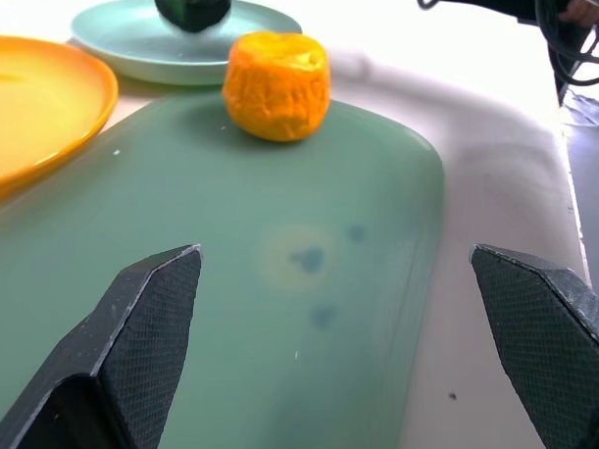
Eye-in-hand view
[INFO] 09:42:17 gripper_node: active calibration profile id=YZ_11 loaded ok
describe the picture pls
A gripper's two dark textured fingers are over a green tray on a white table, with a shiny orange object, an orange plate and a pale teal plate further back.

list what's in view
gripper fingers, plates, green tray, orange object, dark object, cable, white table

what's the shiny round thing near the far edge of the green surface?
It looks like an orange fruit or vegetable, possibly a toy one.

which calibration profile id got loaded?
YZ_11

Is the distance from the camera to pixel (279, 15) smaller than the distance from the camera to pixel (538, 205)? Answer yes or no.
No

